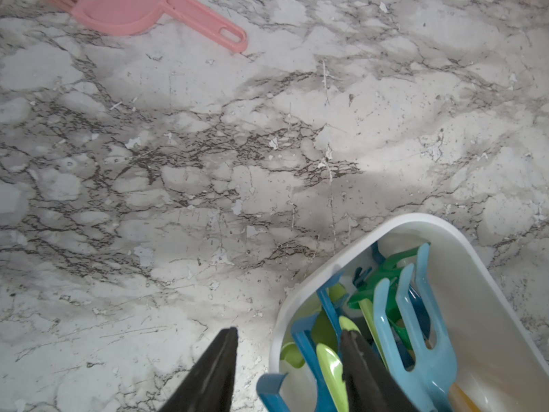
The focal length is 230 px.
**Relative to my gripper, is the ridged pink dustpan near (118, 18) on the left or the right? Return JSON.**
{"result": "left"}

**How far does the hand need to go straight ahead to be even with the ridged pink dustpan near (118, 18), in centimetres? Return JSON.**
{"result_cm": 18.6}

